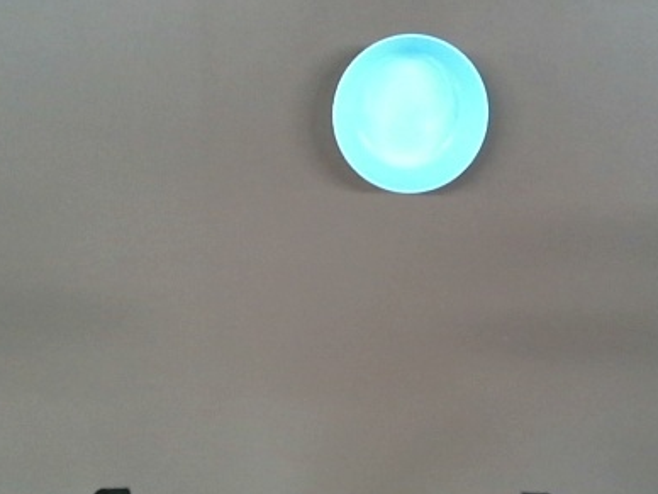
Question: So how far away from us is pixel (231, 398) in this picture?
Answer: 625mm.

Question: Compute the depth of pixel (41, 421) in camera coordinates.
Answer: 642mm.

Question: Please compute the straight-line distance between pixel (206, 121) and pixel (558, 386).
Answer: 399mm.

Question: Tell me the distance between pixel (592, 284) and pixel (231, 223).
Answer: 326mm.

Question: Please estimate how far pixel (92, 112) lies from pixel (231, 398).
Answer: 281mm.

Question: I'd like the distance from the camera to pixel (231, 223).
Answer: 578mm.

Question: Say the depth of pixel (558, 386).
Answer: 603mm.

